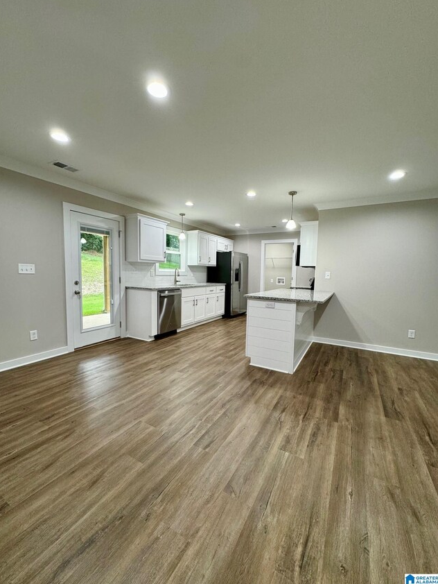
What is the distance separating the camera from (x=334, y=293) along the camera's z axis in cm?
421

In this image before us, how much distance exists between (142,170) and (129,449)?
9.96 feet

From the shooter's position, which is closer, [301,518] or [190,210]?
[301,518]

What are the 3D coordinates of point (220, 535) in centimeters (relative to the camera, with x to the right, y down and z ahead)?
(1, 114, 110)

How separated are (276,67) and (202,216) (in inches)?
159

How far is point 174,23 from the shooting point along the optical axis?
1.21 metres

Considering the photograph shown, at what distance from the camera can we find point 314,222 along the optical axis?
4.49 metres

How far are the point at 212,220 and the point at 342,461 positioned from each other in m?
5.38

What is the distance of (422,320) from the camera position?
3.62 m

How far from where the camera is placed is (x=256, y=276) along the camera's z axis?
7166 mm

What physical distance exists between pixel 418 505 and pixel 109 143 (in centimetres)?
363

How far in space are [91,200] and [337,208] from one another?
162 inches

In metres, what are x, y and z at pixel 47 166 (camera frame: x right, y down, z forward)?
(-2.19, -1.60, 2.97)

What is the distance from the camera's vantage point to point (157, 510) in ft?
4.00

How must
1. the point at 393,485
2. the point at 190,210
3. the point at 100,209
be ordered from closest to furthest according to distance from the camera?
the point at 393,485, the point at 100,209, the point at 190,210

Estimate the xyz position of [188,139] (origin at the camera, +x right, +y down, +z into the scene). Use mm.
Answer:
(-289, -1469, 2242)

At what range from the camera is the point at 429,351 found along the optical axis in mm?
3612

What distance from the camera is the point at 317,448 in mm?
1690

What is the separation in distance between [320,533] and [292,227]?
3.12 metres

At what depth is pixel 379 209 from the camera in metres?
3.82

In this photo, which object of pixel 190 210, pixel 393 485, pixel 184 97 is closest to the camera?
pixel 393 485

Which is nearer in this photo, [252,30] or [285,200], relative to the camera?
[252,30]

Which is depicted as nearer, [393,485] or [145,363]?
[393,485]
